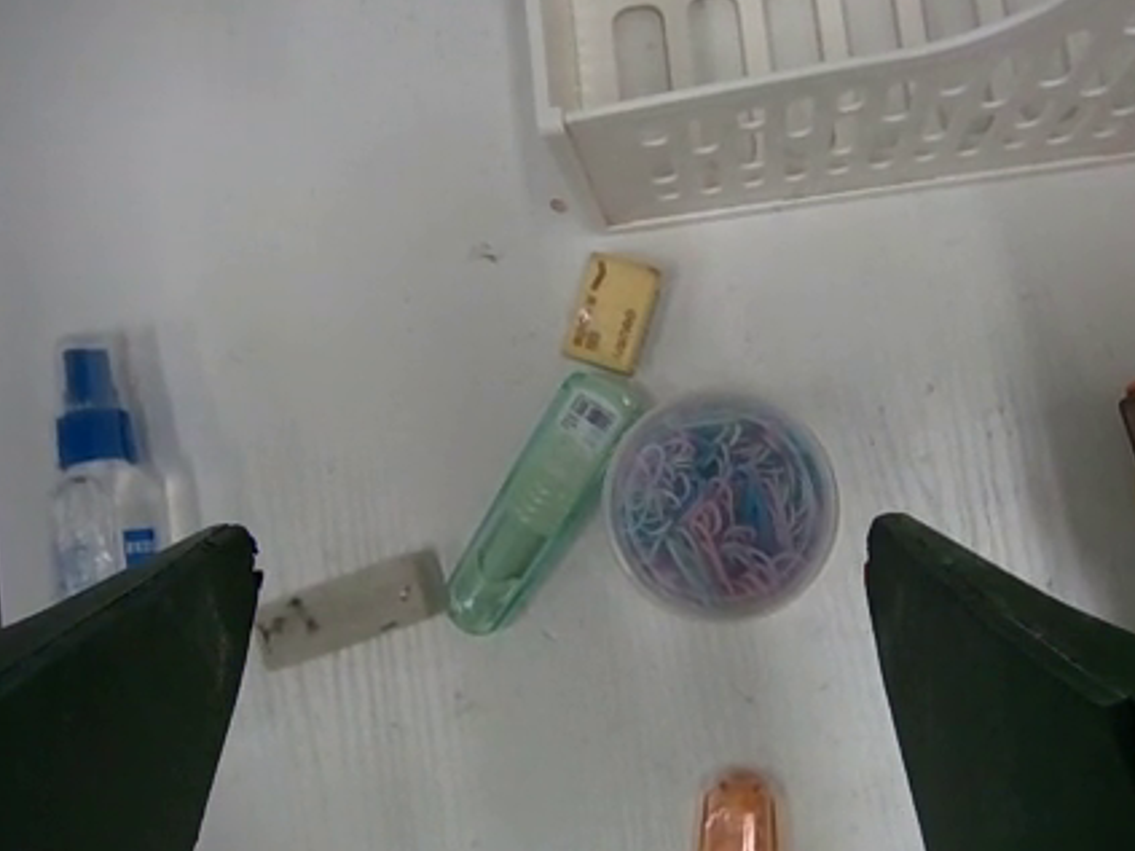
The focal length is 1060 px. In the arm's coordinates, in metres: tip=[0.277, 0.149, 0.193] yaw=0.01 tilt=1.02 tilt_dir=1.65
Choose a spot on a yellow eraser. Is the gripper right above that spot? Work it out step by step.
Yellow eraser: at (623, 288)
Spot straight below the gripper: (636, 554)
Gap right in the picture ≈ -0.004 m
Gap up in the picture ≈ 0.078 m
Picture right, in the arm's axes = (cos(yaw), sin(yaw)) = (cos(0.01), sin(0.01)) = (1.000, 0.010)
Picture up, in the arm's axes = (-sin(yaw), cos(yaw)) = (-0.010, 1.000)
Move = gap right × picture right + gap up × picture up = -0.004 × (1.000, 0.010) + 0.078 × (-0.010, 1.000) = (-0.005, 0.078) m
Target = tip + move = (0.277, 0.149) + (-0.005, 0.078) = (0.272, 0.227) m
Length of the move = √((-0.005)² + 0.078²) = 0.078 m
Lined up (within 0.02 m)? 0.078 ≥ 0.02, so no
